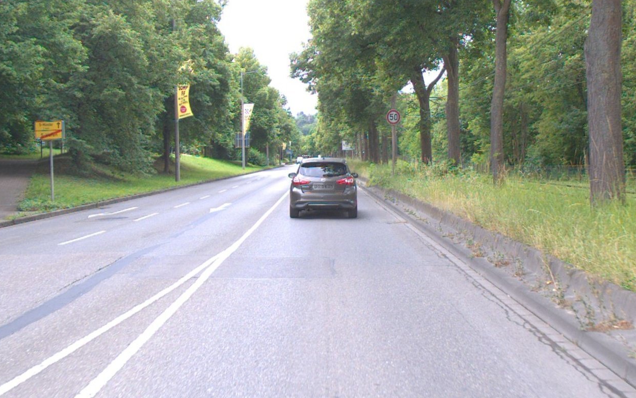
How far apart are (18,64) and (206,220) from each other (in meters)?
10.5

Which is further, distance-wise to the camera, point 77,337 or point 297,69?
point 297,69

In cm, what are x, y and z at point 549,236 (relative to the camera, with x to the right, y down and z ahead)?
(285, 44, 1008)

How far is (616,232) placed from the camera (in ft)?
29.7

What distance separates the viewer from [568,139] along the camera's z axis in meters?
58.2

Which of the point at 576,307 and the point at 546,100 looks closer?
the point at 576,307

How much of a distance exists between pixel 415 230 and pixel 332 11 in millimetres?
14339

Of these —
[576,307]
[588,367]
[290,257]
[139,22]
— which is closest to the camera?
[588,367]

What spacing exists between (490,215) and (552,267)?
3.84 meters

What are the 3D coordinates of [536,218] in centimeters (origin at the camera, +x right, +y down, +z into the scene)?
(299, 25, 1120)

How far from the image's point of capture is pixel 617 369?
6.05m

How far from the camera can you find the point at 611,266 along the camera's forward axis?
8.20m

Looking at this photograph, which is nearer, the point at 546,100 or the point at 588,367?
the point at 588,367

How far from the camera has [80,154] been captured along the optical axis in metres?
44.7

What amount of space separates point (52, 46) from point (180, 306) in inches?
935

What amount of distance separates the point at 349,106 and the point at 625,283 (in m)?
60.1

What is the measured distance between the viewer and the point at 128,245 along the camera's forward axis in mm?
14842

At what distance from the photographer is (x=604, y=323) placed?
691 centimetres

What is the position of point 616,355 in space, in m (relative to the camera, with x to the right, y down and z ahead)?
(2.24, 1.11, 6.16)

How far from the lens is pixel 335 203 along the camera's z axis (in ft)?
67.0

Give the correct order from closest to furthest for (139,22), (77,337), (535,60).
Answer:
(77,337), (139,22), (535,60)

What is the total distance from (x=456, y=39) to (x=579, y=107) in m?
31.7

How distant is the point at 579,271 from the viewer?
28.1 ft
